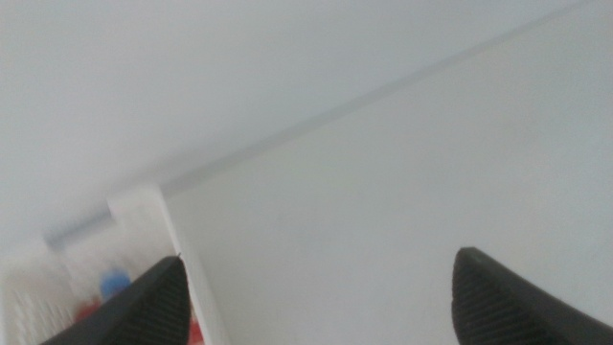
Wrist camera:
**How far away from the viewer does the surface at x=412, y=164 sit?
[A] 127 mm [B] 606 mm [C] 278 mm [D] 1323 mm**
B

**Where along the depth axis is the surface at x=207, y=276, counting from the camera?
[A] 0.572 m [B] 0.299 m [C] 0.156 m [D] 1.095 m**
A

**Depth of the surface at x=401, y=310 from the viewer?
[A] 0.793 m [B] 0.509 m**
B

